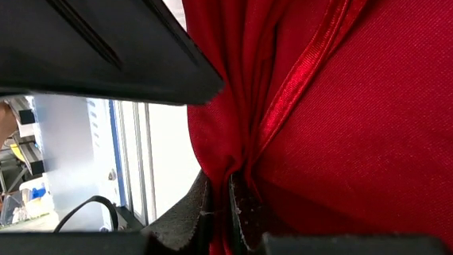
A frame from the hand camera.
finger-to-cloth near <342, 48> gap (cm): 8.0
